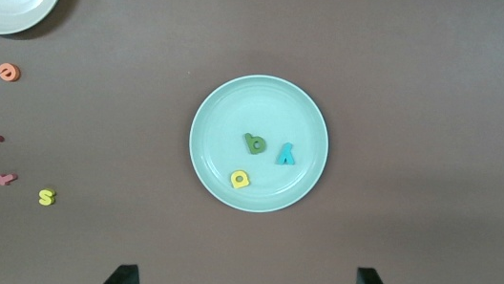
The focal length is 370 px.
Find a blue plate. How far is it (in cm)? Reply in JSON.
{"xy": [265, 106], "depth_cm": 54.1}
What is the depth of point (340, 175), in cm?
55.9
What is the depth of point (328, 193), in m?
0.564
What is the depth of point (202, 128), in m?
0.537
